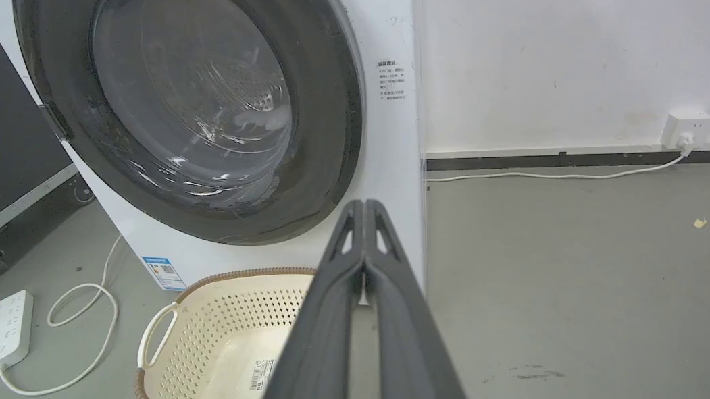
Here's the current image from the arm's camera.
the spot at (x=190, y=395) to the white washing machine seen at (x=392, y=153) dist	52.9 centimetres
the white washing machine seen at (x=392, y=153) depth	44.3 centimetres
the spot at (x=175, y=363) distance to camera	54.9 centimetres
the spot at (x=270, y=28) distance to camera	35.1 centimetres
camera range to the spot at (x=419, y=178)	46.4 centimetres
